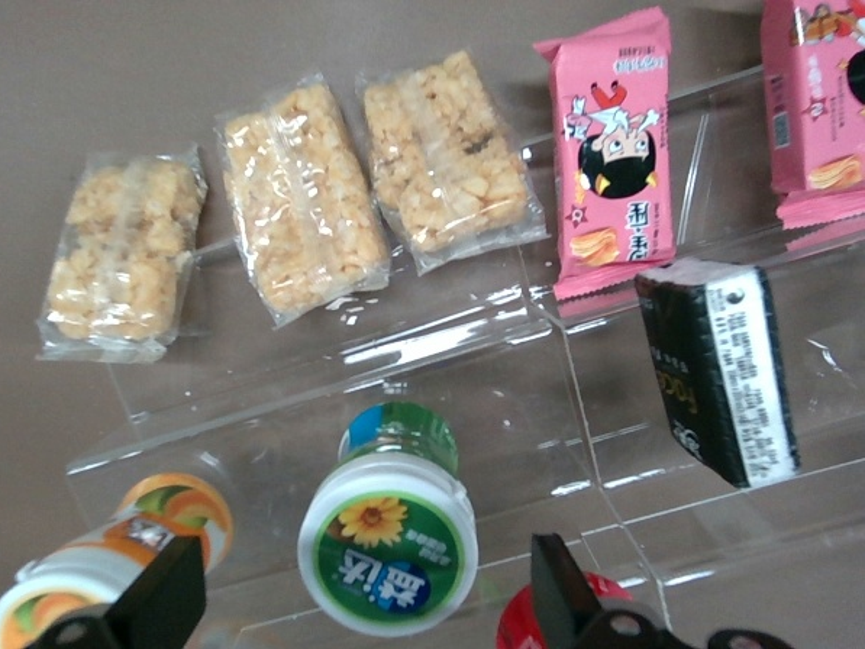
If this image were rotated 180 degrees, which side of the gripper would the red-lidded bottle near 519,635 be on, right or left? left
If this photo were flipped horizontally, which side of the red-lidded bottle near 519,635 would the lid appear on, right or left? right
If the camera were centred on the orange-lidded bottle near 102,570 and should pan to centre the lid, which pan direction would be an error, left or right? left
